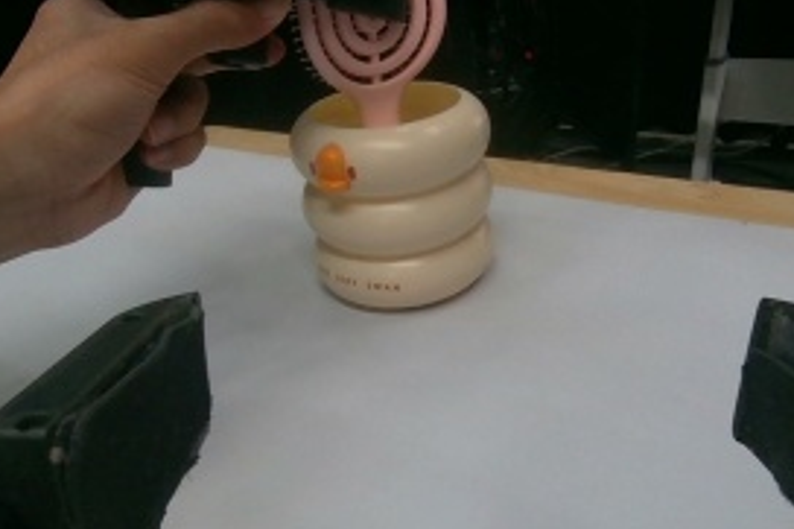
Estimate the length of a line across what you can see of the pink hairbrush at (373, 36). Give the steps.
Actual size ~ 6.2 cm
Edges: (302, 36), (439, 36)
Size in pixels = 439 - 302 = 137 px
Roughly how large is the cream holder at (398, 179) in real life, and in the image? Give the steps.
Actual size ~ 9.8 cm
Edges: (304, 211), (491, 183)
Size in pixels = sqrt((491 - 304)**2 + (211 - 183)**2) = 189 px
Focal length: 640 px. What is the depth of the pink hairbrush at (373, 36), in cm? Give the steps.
Depth = focal length * actual size / size in pixels = 640 * 6.2 / 137 = 29.0 cm
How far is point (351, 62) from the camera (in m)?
0.29
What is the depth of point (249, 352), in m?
0.33
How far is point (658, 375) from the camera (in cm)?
27.6
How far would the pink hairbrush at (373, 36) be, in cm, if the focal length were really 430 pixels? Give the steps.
Depth = focal length * actual size / size in pixels = 430 * 6.2 / 137 = 19.5 cm
